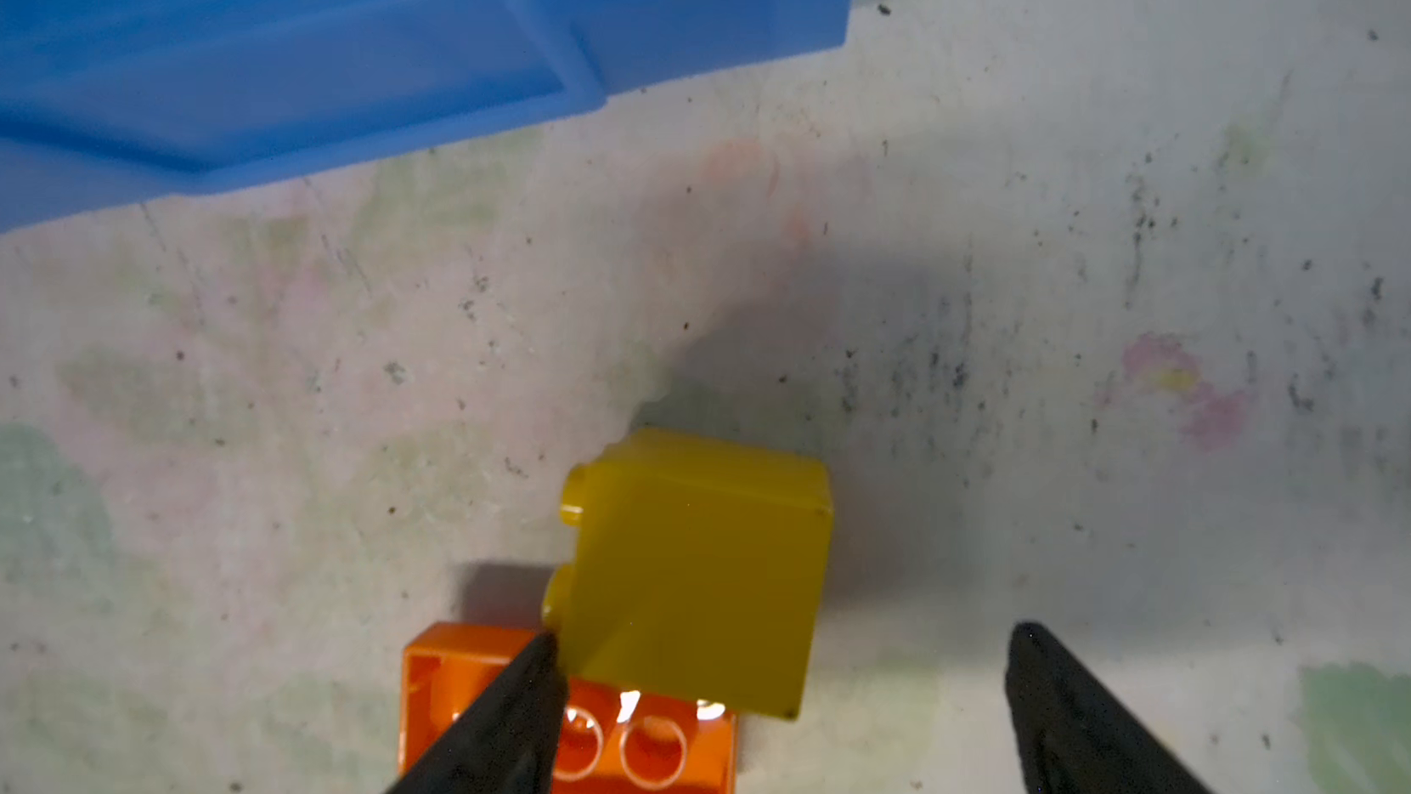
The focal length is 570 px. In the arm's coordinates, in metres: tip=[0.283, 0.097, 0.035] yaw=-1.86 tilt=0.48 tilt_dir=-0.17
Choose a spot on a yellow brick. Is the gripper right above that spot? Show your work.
Yellow brick: at (702, 573)
Where the gripper would land: (775, 649)
Gap right in the picture: about -0.012 m
Gap up in the picture: about 0.012 m
Picture right, in the arm's axes = (cos(yaw), sin(yaw)) = (cos(-1.86), sin(-1.86)) = (-0.285, -0.958)
Picture up, in the arm's axes = (-sin(yaw), cos(yaw)) = (0.958, -0.285)
Move = gap right * picture right + gap up * picture up = -0.012 * (-0.285, -0.958) + 0.012 * (0.958, -0.285) = (0.015, 0.008) m
Target = tip + move = (0.283, 0.097) + (0.015, 0.008) = (0.298, 0.105) m
Length of the move = sqrt(0.015^2 + 0.008^2) = 0.017 m
Lined up (within 0.02 m)? 0.017 < 0.02, so yes
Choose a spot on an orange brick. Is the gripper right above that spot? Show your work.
Orange brick: at (650, 768)
Where the gripper would land: (775, 649)
Gap right in the picture: about -0.024 m
Gap up in the picture: about -0.029 m
Picture right, in the arm's axes = (cos(yaw), sin(yaw)) = (cos(-1.86), sin(-1.86)) = (-0.285, -0.958)
Picture up, in the arm's axes = (-sin(yaw), cos(yaw)) = (0.958, -0.285)
Move = gap right * picture right + gap up * picture up = -0.024 * (-0.285, -0.958) + (-0.029) * (0.958, -0.285) = (-0.021, 0.031) m
Target = tip + move = (0.283, 0.097) + (-0.021, 0.031) = (0.262, 0.128) m
Length of the move = sqrt((-0.021)^2 + 0.031^2) = 0.037 m
Lined up (within 0.02 m)? 0.037 >= 0.02, so no
